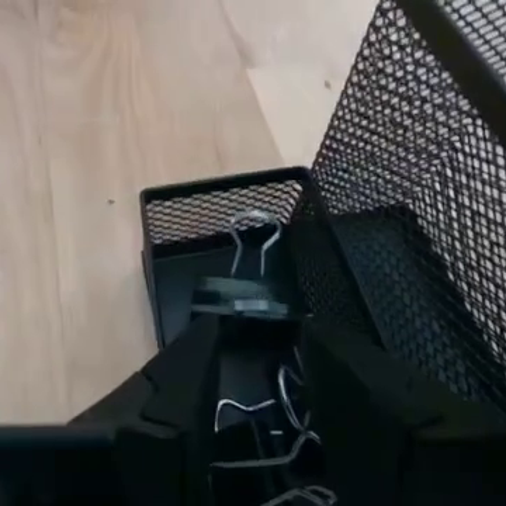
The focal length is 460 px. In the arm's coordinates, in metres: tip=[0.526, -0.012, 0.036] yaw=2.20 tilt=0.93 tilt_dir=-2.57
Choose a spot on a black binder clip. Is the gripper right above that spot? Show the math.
Black binder clip: at (241, 297)
Where the gripper would land: (240, 380)
Error right in the picture ≈ 0.000 m
Error up in the picture ≈ 0.024 m
Picture right, in the arm's axes = (cos(yaw), sin(yaw)) = (cos(2.20), sin(2.20)) = (-0.589, 0.808)
Picture up, in the arm's axes = (-sin(yaw), cos(yaw)) = (-0.808, -0.589)
Move = error right × picture right + error up × picture up = 0.000 × (-0.589, 0.808) + 0.024 × (-0.808, -0.589) = (-0.019, -0.014) m
Goal = tip + move = (0.526, -0.012) + (-0.019, -0.014) = (0.507, -0.026) m
Length of the move = √((-0.019)² + (-0.014)²) = 0.024 m
Lined up (within 0.02 m)? 0.024 ≥ 0.02, so no
